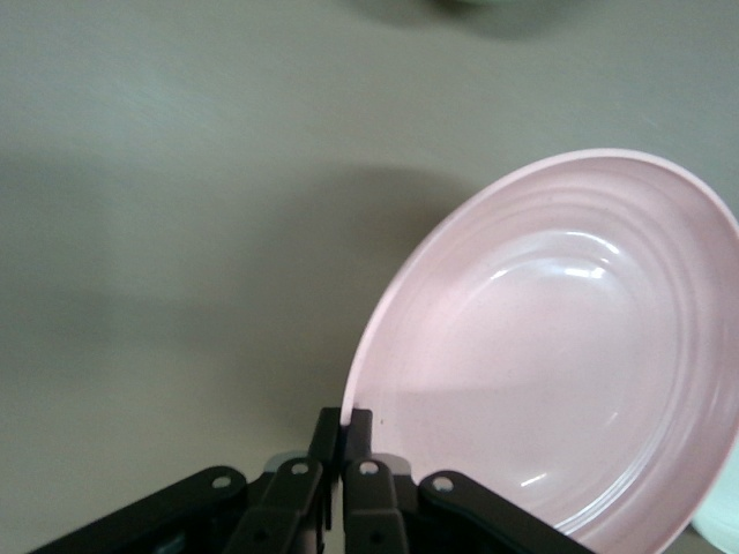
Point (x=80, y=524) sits 33.7 centimeters from the camera.
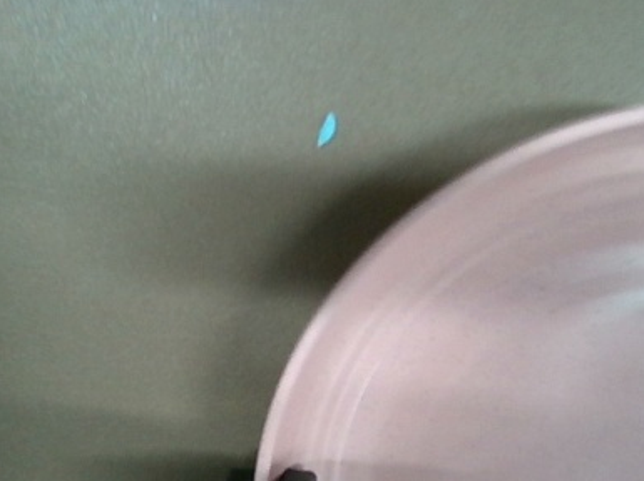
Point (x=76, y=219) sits 14.8 centimeters from the camera.
